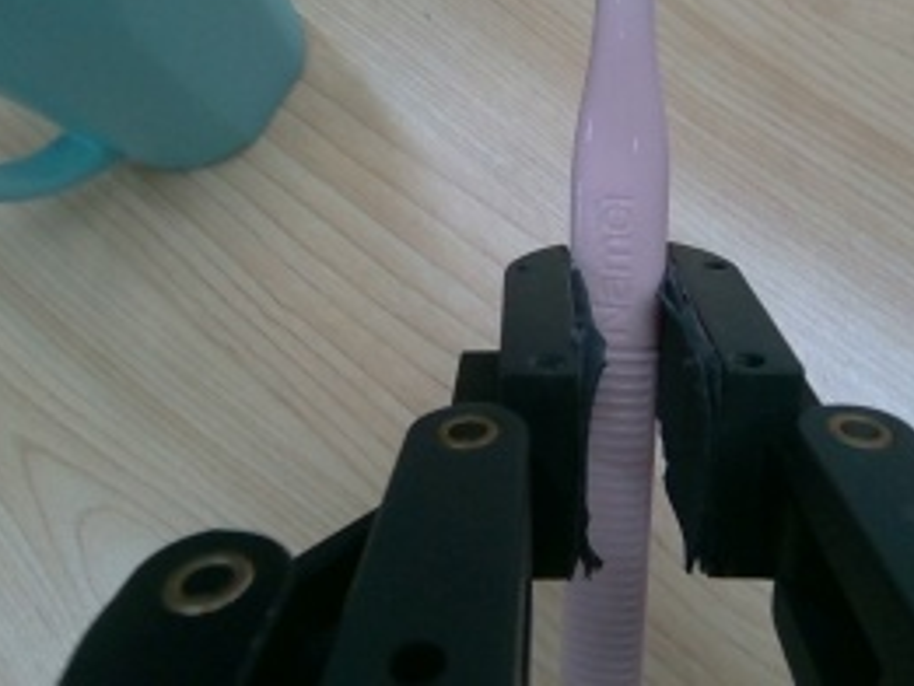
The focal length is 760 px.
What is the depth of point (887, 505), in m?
0.061
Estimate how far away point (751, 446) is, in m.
0.077
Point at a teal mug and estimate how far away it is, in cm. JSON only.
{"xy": [71, 5], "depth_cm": 15.7}
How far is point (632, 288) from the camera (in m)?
0.096
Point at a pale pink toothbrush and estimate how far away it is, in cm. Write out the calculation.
Location: (621, 145)
Edge pixels: (573, 265), (664, 267)
Apparent span = √((664 − 573)² + (267 − 265)²) = 91 px
Physical span ≈ 1.2 cm
Depth = focal length × physical span / apparent span = 760 × 1.2 / 91 = 10.0 cm
